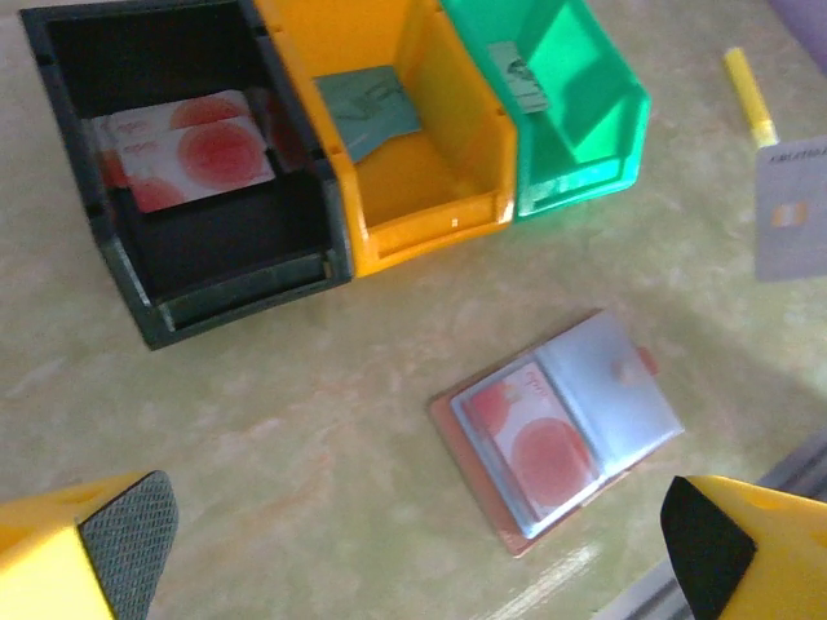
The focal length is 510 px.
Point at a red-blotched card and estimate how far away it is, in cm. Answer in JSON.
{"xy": [536, 433], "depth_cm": 32.4}
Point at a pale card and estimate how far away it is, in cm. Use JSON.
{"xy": [791, 207], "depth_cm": 19.2}
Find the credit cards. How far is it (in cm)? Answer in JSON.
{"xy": [194, 159], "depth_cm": 32.9}
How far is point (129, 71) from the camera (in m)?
0.305
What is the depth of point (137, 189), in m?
0.313
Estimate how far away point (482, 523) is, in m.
0.308
